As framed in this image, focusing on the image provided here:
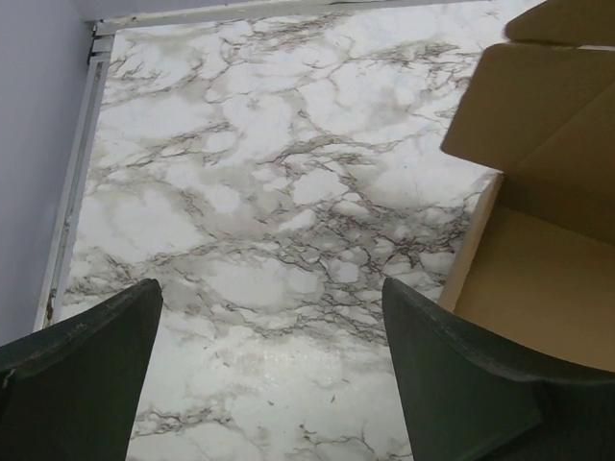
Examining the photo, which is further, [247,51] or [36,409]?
[247,51]

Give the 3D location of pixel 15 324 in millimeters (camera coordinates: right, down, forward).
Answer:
(-305, 98, 418)

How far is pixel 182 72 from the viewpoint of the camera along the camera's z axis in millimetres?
512

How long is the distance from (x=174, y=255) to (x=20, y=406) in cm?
36.7

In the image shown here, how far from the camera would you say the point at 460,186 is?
434 millimetres

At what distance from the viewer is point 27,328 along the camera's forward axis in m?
0.433

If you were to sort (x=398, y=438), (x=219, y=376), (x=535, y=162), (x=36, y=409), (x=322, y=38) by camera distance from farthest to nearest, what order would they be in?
(x=322, y=38)
(x=219, y=376)
(x=398, y=438)
(x=535, y=162)
(x=36, y=409)

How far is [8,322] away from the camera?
1.340 ft

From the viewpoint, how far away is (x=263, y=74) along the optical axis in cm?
50.3

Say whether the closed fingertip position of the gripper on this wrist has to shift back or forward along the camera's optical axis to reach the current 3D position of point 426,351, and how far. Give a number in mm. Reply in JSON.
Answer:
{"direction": "back", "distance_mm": 44}

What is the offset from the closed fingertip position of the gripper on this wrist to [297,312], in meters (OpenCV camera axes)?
(0.004, 0.058, 0.248)

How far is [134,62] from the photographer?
0.523 meters

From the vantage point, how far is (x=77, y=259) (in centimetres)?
42.9

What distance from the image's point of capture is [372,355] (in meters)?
0.378

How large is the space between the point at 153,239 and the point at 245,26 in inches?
11.90

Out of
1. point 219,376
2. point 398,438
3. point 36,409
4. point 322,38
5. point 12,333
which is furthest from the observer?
point 322,38

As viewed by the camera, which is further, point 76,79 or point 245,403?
point 76,79

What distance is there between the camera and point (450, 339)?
0.299ft

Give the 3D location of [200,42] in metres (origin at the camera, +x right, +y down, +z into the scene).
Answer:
(-0.138, -0.241, 0.529)

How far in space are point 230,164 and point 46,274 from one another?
0.235 m

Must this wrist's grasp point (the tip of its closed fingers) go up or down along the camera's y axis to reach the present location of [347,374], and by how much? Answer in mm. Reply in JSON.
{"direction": "down", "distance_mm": 109}

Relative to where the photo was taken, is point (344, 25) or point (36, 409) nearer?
point (36, 409)

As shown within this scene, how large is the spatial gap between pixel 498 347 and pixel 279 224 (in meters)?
0.351

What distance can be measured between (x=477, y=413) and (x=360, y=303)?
32.1cm

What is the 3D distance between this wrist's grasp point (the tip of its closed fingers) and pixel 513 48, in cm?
15.1

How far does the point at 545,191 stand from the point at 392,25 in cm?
30.2

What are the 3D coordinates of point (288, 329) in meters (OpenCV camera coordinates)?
(-0.018, 0.094, 0.391)
